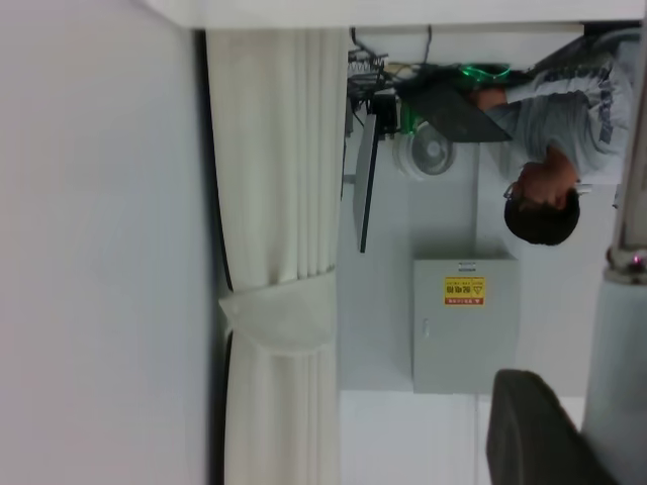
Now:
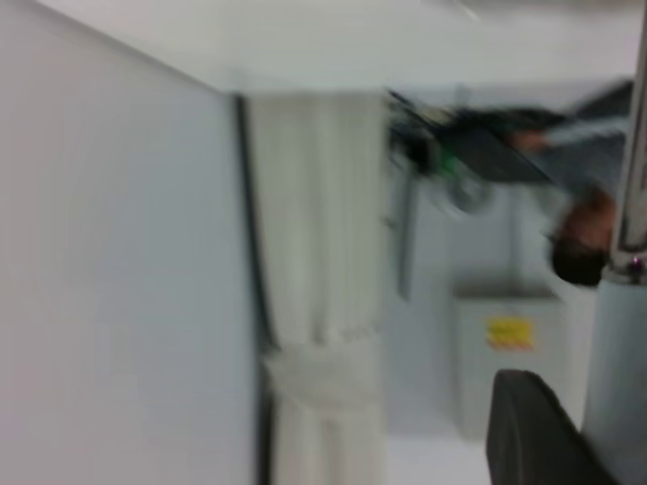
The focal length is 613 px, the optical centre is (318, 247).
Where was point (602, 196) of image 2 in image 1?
[559, 158]
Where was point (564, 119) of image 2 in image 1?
[526, 79]
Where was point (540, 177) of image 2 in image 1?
[502, 137]
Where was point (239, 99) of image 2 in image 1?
[198, 33]
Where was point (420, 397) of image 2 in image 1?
[377, 353]
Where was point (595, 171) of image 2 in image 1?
[554, 132]
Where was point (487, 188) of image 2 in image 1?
[450, 148]
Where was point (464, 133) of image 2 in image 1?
[428, 89]
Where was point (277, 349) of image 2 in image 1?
[232, 291]
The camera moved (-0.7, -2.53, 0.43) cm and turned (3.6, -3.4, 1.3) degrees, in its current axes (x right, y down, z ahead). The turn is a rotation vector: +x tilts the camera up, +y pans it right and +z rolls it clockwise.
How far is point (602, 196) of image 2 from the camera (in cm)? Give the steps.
Match in image 1: (559, 158)
Lens distortion: small
With the camera's turn undone = (559, 158) rotated by (-3.6, 3.4, -1.3) degrees = (598, 189)
Disparity in y = 189 - 196 = -7 px, too small to triangulate
Estimated depth ≈ 215.4 cm
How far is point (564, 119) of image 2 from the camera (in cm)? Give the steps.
Match in image 1: (526, 79)
Lens distortion: small
With the camera's turn undone = (526, 79) rotated by (-3.6, 3.4, -1.3) degrees = (560, 111)
Disparity in y = 111 - 119 = -8 px, too small to triangulate
Estimated depth ≈ 187.7 cm
